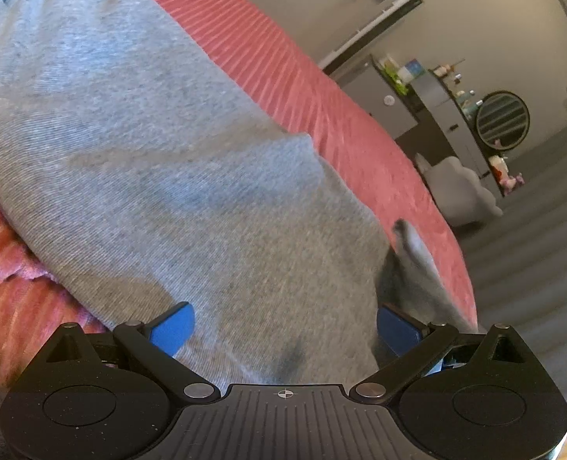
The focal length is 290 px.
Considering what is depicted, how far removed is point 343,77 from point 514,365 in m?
1.589

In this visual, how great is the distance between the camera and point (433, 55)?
1346 millimetres

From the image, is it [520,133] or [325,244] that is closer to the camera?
[325,244]

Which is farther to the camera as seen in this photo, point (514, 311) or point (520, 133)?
point (520, 133)

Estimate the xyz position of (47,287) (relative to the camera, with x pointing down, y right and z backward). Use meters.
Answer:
(0.028, -0.120, -0.110)

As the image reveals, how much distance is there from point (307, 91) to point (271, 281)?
331 mm

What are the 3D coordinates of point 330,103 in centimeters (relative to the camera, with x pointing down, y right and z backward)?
(-22.2, 8.1, -47.4)

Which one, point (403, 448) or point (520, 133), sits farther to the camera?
point (520, 133)

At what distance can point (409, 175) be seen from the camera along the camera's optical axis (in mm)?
610

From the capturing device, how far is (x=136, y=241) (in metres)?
0.143

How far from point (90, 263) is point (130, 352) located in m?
0.069

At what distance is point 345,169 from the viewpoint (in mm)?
379

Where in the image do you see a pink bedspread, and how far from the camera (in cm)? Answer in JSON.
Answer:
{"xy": [303, 80], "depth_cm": 42.6}

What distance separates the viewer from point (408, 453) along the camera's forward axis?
3.9cm

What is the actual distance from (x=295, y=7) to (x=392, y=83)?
77.2 cm

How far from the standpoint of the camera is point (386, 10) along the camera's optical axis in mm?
1121

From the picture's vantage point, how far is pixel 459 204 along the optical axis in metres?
1.341

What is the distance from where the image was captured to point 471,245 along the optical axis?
149.8 centimetres
